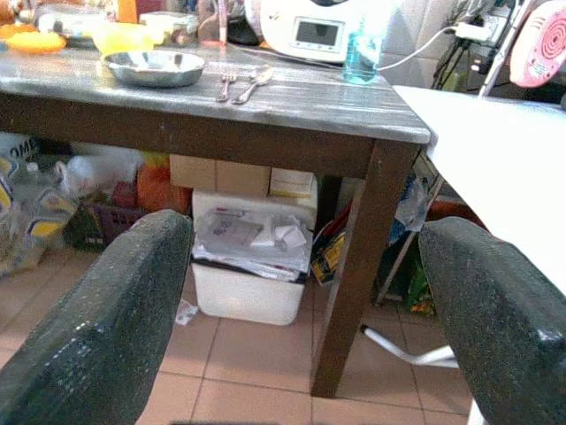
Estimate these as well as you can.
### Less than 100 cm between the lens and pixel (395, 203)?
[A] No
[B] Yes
[B] Yes

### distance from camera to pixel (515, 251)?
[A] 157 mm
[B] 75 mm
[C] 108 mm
[B] 75 mm

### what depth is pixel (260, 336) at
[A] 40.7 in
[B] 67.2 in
[A] 40.7 in

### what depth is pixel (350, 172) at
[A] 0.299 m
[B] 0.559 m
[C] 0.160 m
[B] 0.559 m

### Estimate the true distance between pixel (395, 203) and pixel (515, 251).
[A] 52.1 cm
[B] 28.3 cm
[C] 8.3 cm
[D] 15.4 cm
[A] 52.1 cm

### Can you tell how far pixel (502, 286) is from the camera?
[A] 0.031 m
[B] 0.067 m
[B] 0.067 m

